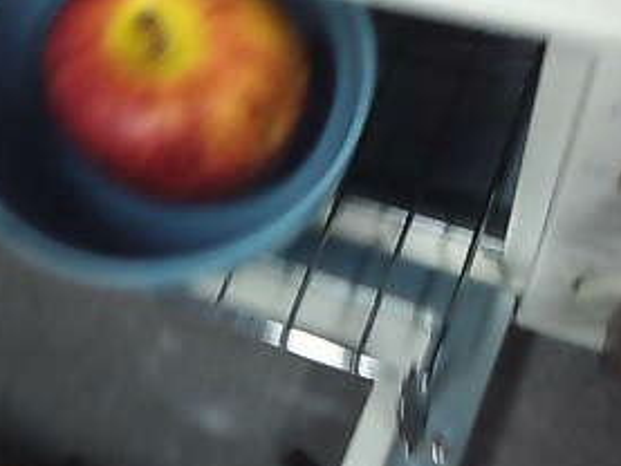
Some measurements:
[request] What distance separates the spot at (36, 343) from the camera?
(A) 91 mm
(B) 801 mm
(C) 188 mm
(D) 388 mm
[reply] (D) 388 mm
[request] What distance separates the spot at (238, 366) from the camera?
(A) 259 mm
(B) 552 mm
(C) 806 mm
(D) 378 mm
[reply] (D) 378 mm
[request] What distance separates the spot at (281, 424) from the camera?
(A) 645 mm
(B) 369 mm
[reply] (B) 369 mm
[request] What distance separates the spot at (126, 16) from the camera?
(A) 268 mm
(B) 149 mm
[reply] (A) 268 mm
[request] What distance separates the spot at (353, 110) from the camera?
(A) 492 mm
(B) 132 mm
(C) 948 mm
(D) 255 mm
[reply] (D) 255 mm
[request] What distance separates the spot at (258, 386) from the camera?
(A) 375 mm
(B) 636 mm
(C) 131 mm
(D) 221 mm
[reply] (A) 375 mm
